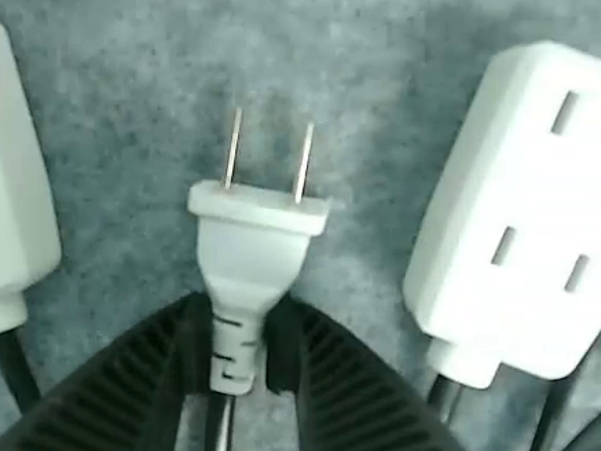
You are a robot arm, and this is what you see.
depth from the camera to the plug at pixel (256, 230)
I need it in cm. approx. 10.0 centimetres
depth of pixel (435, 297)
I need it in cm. approx. 9.0 centimetres
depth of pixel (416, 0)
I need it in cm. approx. 9.6 centimetres
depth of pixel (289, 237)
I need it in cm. approx. 10.0 centimetres
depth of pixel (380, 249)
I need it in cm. approx. 10.5 centimetres
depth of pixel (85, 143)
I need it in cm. approx. 10.2 centimetres
